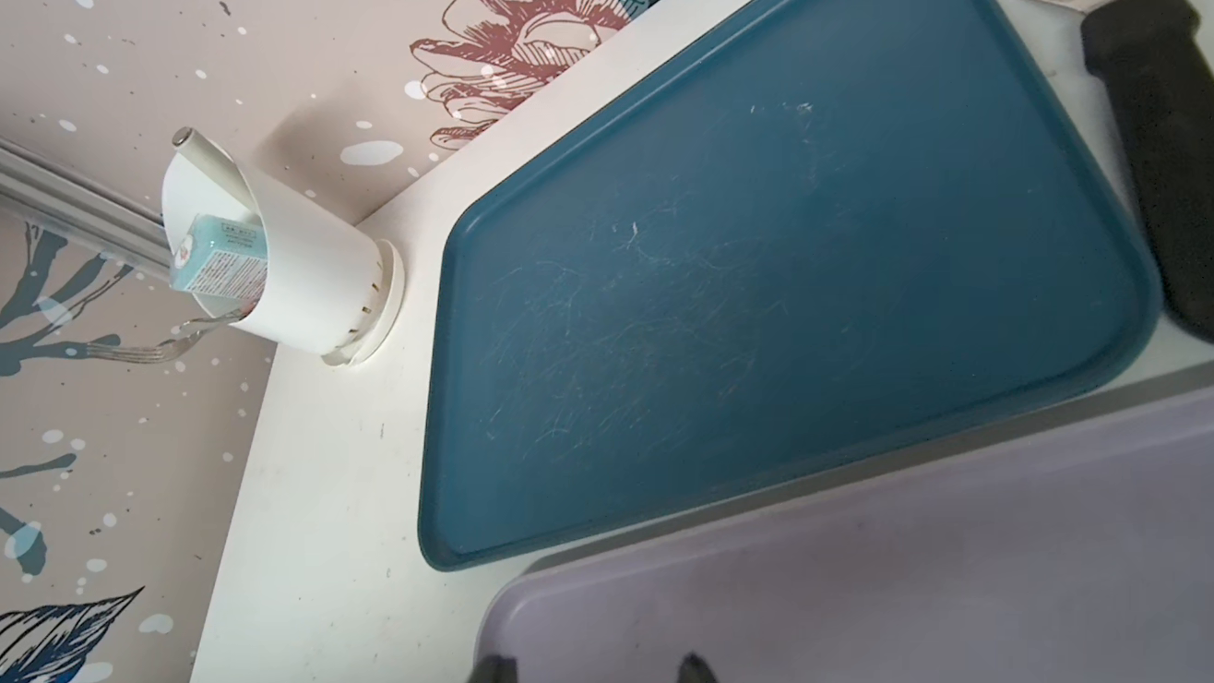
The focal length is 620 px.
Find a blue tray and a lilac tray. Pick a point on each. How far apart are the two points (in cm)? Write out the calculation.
Blue tray: pixel (821, 258), depth: about 29.2 cm
Lilac tray: pixel (1098, 654), depth: about 18.6 cm
Difference across the image: about 13.0 cm
Depth difference = 29.2 - 18.6 = 10.6 cm
Distance = sqrt(difference across the image^2 + depth difference^2) = sqrt(13.0^2 + 10.6^2) = 16.8 cm
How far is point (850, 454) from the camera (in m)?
0.25
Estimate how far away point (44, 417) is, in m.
0.58
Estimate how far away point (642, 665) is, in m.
0.28
